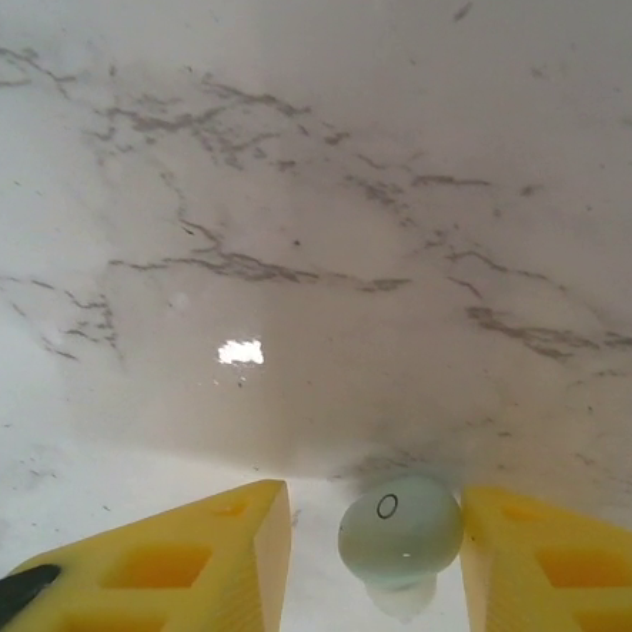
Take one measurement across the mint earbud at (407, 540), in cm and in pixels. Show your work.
Physical size ~ 2.0 cm
Edges: (358, 578), (457, 503)
Apparent size = sqrt((457 - 358)**2 + (578 - 503)**2) = 124 px
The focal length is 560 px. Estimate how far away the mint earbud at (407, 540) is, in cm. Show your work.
Distance = focal length * physical size / apparent size = 560 * 2.0 / 124 = 9.0 cm
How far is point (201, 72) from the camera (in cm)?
7.5
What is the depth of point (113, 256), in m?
0.089
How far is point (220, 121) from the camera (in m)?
0.077
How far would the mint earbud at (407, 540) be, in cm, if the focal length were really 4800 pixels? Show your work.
Distance = focal length * physical size / apparent size = 4800 * 2.0 / 124 = 77.4 cm
